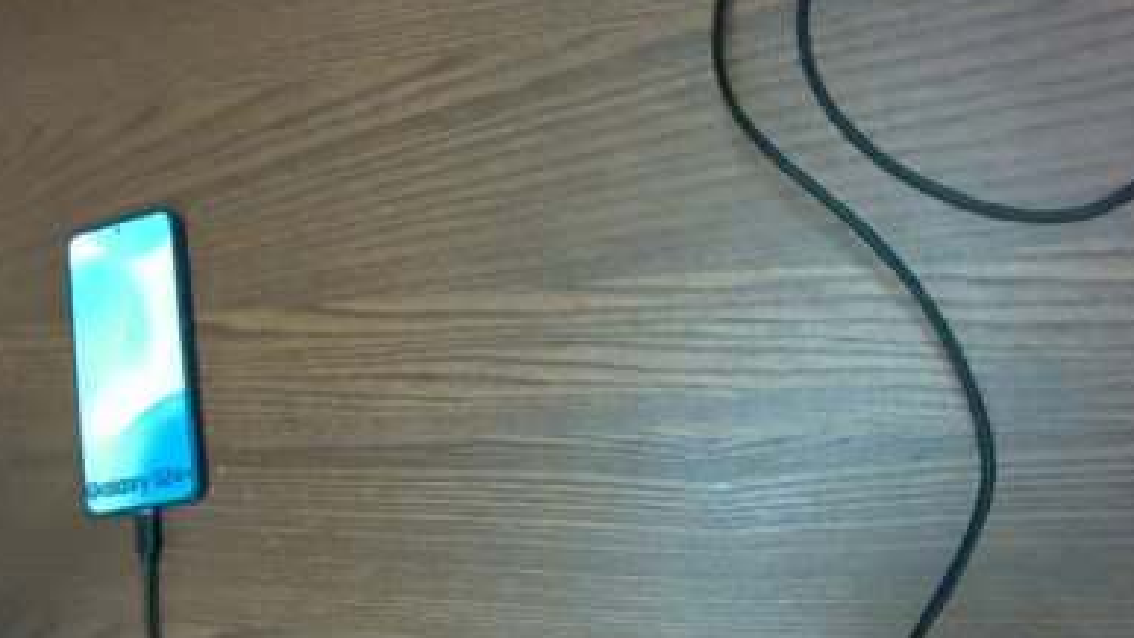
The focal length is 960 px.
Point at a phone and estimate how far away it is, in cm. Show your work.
Pixel: (127, 280)
Opposite edges: (121, 222), (147, 506)
Span in pixels = sqrt((147 - 121)^2 + (506 - 222)^2) = 285 px
True span ≈ 15.6 cm
Depth = focal length * true span / span in pixels = 960 * 15.6 / 285 = 52.5 cm
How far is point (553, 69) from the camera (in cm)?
45.5
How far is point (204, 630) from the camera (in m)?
0.49
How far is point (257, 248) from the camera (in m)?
0.50
